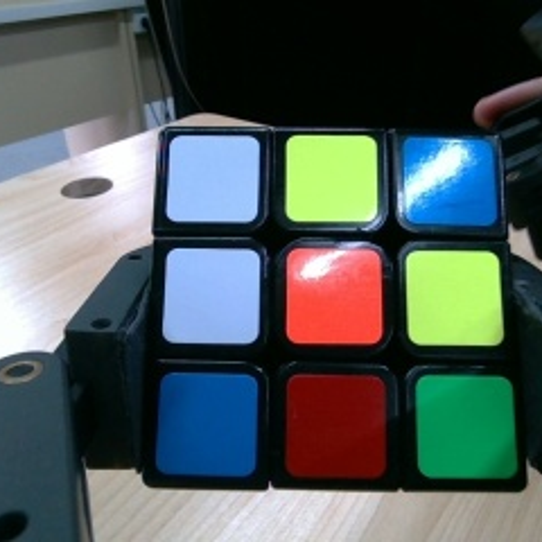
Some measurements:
The width of the cube is 0.061 m.
The z-distance from the camera to the cube is 0.083 m.
